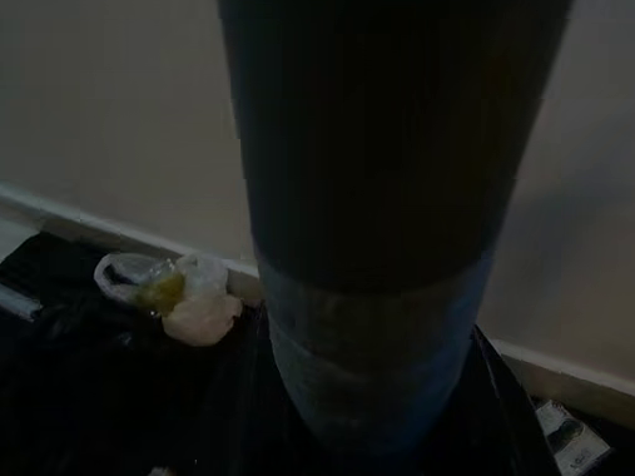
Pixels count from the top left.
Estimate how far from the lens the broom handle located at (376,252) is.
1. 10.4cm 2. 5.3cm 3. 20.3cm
2.
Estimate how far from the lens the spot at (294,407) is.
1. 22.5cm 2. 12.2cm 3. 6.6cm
3.
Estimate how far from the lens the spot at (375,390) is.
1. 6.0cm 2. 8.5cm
1.
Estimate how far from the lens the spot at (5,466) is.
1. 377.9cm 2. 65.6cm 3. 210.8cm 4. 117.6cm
2.
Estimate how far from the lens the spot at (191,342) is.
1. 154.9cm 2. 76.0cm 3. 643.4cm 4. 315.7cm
2.
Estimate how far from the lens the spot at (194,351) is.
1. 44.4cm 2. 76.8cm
2.
